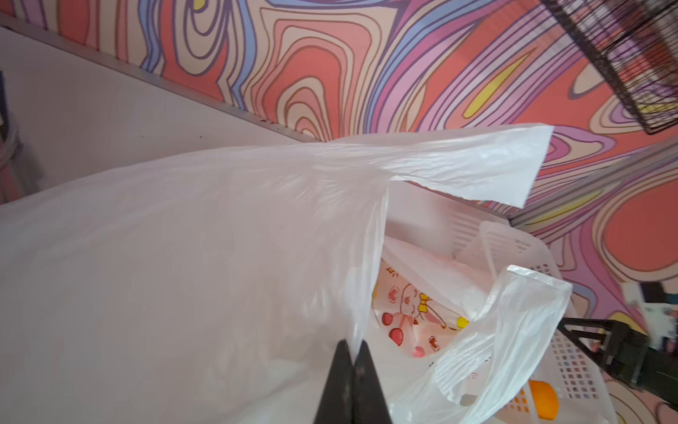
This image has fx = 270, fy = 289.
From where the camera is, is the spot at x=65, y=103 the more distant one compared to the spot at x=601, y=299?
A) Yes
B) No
B
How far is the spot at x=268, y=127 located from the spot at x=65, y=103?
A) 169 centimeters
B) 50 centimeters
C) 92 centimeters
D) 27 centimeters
D
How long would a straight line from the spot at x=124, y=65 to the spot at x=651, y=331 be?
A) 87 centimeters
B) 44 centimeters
A
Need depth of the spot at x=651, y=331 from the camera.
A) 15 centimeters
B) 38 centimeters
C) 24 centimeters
B
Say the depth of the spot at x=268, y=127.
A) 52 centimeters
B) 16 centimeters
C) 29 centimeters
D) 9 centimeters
A
